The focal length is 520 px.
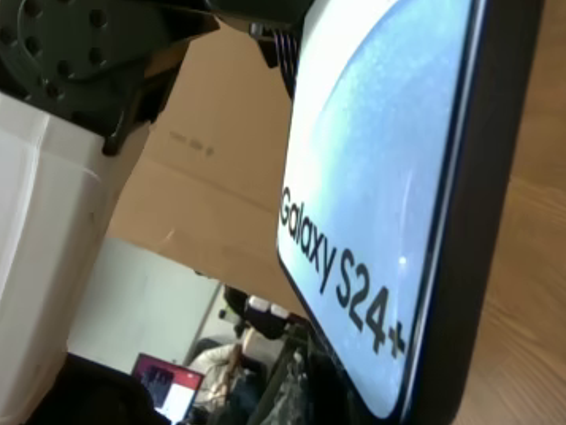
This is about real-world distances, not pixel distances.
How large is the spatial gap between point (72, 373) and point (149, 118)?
0.186 metres

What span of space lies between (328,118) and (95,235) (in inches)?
7.76

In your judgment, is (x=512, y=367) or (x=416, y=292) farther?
(x=512, y=367)

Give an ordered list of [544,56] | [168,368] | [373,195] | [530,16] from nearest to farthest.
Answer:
[530,16] → [373,195] → [544,56] → [168,368]

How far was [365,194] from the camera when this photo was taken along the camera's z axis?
0.073 metres

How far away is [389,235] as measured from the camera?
0.064m

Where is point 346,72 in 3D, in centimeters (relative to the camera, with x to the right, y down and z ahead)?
(1.1, -2.3, 8.4)

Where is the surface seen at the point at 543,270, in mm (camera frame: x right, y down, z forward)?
(311, 70, 585)

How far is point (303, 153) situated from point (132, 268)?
3865mm

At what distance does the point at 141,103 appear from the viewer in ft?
0.754

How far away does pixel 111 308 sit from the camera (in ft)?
12.592

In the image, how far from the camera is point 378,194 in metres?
0.069

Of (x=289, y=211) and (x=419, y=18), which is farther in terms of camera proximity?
(x=289, y=211)

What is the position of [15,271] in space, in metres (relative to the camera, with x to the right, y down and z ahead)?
(-0.120, 0.027, 0.249)

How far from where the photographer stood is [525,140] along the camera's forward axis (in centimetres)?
74.9

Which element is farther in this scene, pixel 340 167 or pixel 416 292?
pixel 340 167

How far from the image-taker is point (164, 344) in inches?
153.18

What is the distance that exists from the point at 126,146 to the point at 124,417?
7.40 inches

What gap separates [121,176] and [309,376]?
0.616ft

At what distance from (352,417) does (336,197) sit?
0.034 meters

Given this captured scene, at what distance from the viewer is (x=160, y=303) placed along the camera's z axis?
384.3 centimetres

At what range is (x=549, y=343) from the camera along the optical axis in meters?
0.524

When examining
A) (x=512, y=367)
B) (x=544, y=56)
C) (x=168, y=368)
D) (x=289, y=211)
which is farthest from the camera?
(x=168, y=368)
